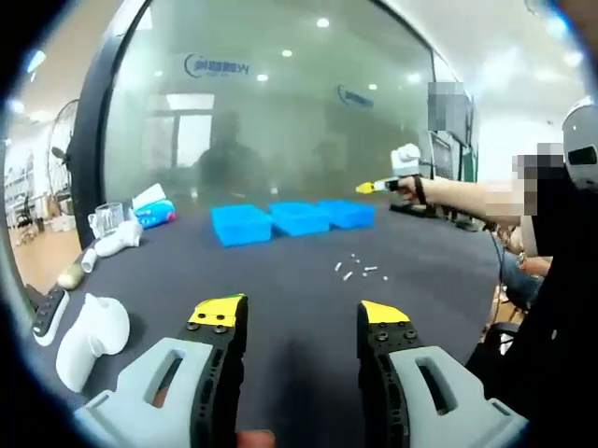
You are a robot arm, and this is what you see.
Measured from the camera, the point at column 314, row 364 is 14.1 cm away.
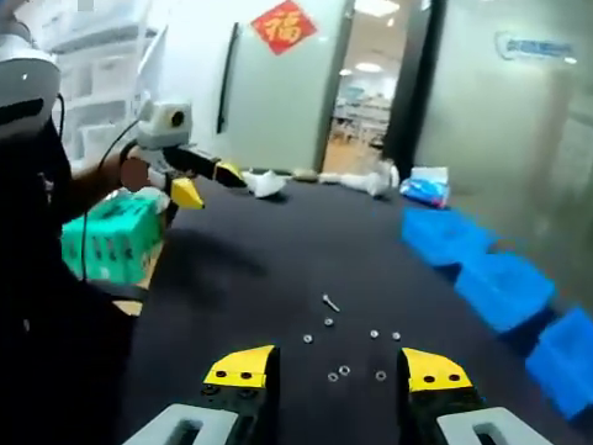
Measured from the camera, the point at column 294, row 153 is 179.5 cm away.
